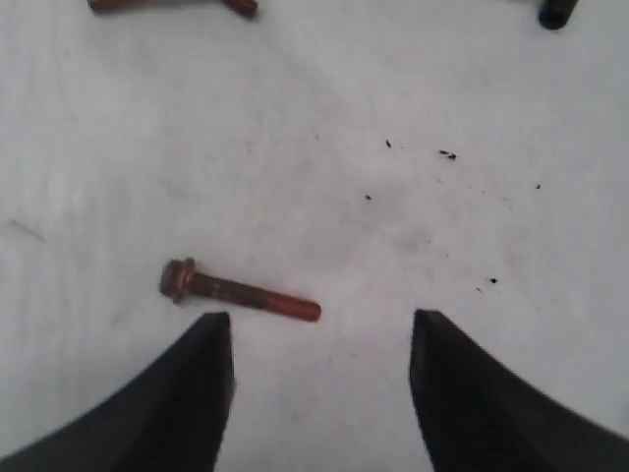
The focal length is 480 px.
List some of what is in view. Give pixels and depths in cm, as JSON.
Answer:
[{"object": "copper bolt", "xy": [239, 291], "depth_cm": 22.2}]

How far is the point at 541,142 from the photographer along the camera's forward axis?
1.026ft

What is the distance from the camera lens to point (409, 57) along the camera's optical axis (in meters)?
0.283

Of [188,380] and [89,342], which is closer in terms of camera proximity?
[188,380]

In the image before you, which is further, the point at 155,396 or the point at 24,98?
the point at 24,98

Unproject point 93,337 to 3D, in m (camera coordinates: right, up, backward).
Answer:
(-0.092, -0.051, -0.203)

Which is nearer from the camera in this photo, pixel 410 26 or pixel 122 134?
pixel 122 134

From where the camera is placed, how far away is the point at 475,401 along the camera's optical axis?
0.259 feet

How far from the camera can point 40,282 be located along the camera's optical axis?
198 millimetres

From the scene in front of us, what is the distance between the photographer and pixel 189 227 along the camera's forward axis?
0.223m

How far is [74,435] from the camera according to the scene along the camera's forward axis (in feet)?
0.226

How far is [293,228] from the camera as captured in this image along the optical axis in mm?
243

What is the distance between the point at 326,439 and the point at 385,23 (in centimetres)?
22.6

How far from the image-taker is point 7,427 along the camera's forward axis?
0.188 metres

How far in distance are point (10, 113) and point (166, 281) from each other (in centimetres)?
9.4

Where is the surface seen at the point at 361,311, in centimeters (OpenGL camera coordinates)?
(2.4, -5.0, -25.2)

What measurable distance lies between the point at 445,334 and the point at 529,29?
288 millimetres

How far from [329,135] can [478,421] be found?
196mm
